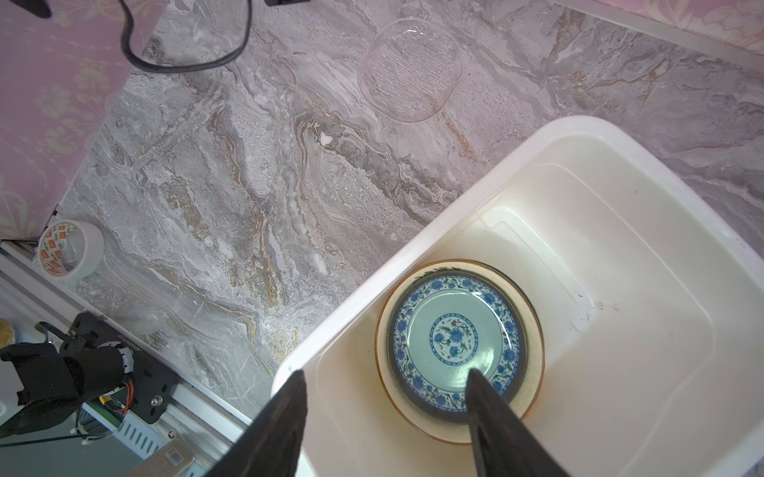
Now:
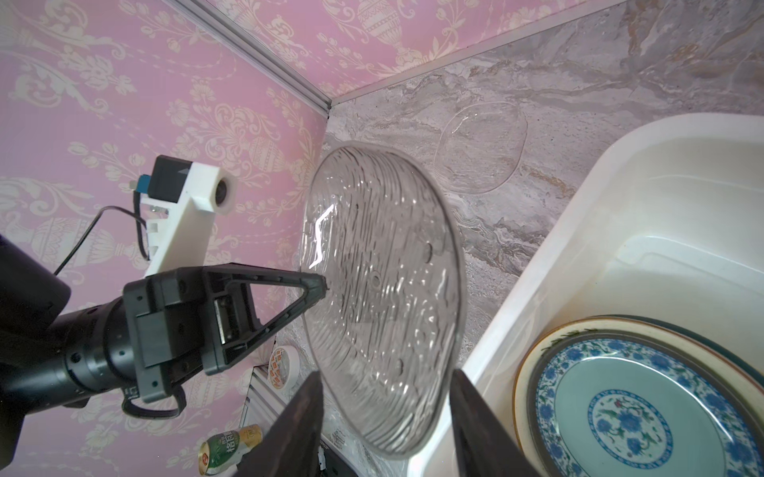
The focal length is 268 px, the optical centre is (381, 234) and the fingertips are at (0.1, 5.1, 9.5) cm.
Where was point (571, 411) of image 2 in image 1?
[420, 326]
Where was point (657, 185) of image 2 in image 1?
[546, 170]
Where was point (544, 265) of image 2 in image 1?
[456, 217]
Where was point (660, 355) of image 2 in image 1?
[491, 294]
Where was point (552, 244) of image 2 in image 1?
[467, 199]
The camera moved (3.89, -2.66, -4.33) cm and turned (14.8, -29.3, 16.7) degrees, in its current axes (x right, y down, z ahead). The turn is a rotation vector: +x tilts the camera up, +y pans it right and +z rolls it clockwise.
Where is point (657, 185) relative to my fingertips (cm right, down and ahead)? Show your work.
Match in image 1: (546, 170)
Lens distortion: small
With the camera's turn undone = (546, 170) rotated by (-14.8, 29.3, -16.7) degrees = (787, 126)
Shift in x = 787 − 657 = 130 px
Pixels from centre = 787 − 381 = 406 px
Depth = (focal length × move right − pixels from centre × move ahead) ÷ shift = (268 × 3.89 − 406 × (-4.33)) ÷ 130 = (1042.52 − (-1757.98)) ÷ 130 = 2800.5 ÷ 130 = 21.5 cm
Right of the camera ≈ 22.1 cm
Down from the camera ≈ -3.7 cm
Offset = (right, down, depth) − fingertips = (22.1, -3.7, 21.5) − (0.1, 5.1, 9.5) = (22.0, -8.8, 12.0) cm
Between the fingers? no
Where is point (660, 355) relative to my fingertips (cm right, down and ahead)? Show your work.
Match in image 1: (491, 294)
Lens distortion: small
With the camera's turn undone = (491, 294) rotated by (-14.8, 29.3, -16.7) degrees = (790, 342)
Shift in x = 790 − 660 = 130 px
Pixels from centre = 790 − 381 = 409 px
Depth = (focal length × move right − pixels from centre × move ahead) ÷ shift = (268 × 3.89 − 409 × (-4.33)) ÷ 130 = (1042.52 − (-1770.97)) ÷ 130 = 2813.49 ÷ 130 = 21.6 cm
Right of the camera ≈ 22.5 cm
Down from the camera ≈ 9.2 cm
Offset = (right, down, depth) − fingertips = (22.5, 9.2, 21.6) − (0.1, 5.1, 9.5) = (22.4, 4.1, 12.1) cm
Between the fingers? no
